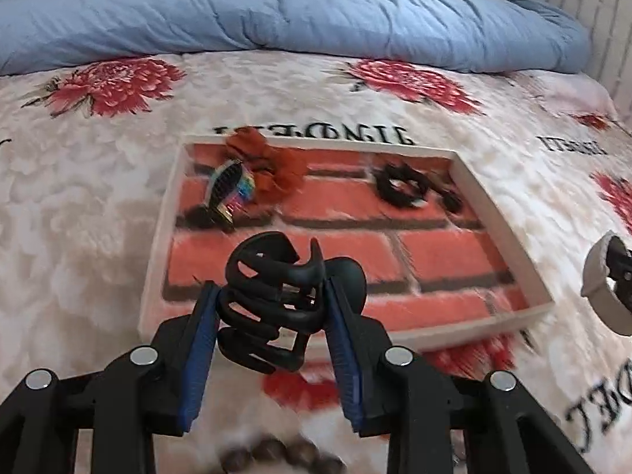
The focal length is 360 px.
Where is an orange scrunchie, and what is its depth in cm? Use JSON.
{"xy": [277, 169], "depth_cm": 34.4}
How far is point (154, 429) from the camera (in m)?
0.060
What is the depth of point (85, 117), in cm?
46.6
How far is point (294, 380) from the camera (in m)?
0.218
